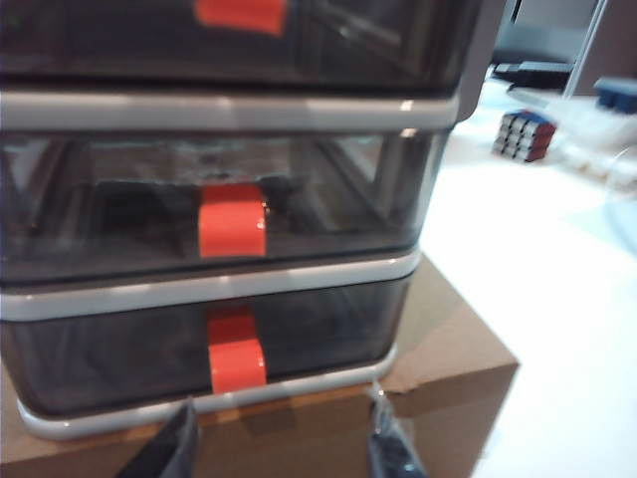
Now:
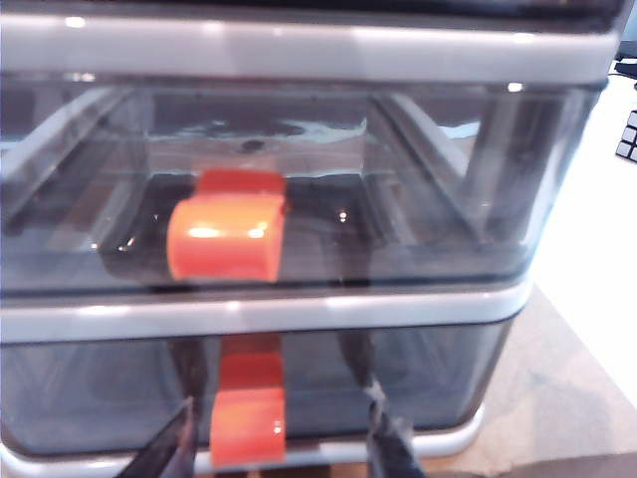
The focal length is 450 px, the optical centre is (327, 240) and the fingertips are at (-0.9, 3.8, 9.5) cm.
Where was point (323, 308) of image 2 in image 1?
[287, 276]
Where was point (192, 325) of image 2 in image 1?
[197, 294]
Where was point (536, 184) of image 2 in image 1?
[418, 188]
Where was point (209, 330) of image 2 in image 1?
[209, 297]
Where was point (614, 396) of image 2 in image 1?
[485, 333]
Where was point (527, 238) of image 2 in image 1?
[416, 221]
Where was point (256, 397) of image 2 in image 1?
[239, 346]
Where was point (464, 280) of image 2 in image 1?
[377, 251]
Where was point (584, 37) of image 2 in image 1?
[439, 102]
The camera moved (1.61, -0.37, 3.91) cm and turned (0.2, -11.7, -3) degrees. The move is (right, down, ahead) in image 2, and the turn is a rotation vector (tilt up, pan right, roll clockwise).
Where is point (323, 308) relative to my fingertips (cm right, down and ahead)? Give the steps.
Match in image 1: (287, 276)
Lens distortion: small
Corrected for the turn = (287, 276) rotated by (-0.2, 11.7, 3) degrees = (377, 278)
Parallax in x = 377 − 323 = 54 px
Pixels from centre = 377 − 327 = 50 px
Depth = (focal length × move right − pixels from centre × move ahead) ÷ parallax = (450 × 1.61 − 50 × 3.91) ÷ 54 = (724.5 − 195.5) ÷ 54 = 529 ÷ 54 = 9.8 cm
Right of the camera = (x − centre x) × depth ÷ focal length = (323 − 327) × 9.8 ÷ 450 = -0.1 cm
Down from the camera = (y − centre y) × depth ÷ focal length = (308 − 240) × 9.8 ÷ 450 = 1.5 cm
From the fingertips = (right, down, depth) − fingertips = (-0.1, 1.5, 9.8) − (-0.9, 3.8, 9.5) = (0.8, -2.3, 0.3) cm
Between the fingers? no
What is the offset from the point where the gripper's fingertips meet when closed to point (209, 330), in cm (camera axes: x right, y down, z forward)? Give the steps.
Match in image 1: (209, 297)
Lens distortion: small
Corrected for the turn = (209, 297) rotated by (-0.2, 11.7, 3) degrees = (301, 293)
Parallax in x = 301 − 209 = 92 px
Pixels from centre = 301 − 327 = -26 px
Depth = (focal length × move right − pixels from centre × move ahead) ÷ parallax = (450 × 1.61 − (-26) × 3.91) ÷ 92 = (724.5 − (-101.66)) ÷ 92 = 826.16 ÷ 92 = 9.0 cm
Right of the camera = (x − centre x) × depth ÷ focal length = (209 − 327) × 9.0 ÷ 450 = -2.4 cm
Down from the camera = (y − centre y) × depth ÷ focal length = (330 − 240) × 9.0 ÷ 450 = 1.8 cm
From the fingertips = (right, down, depth) − fingertips = (-2.4, 1.8, 9.0) − (-0.9, 3.8, 9.5) = (-1.5, -2.0, -0.5) cm
Between the fingers? no
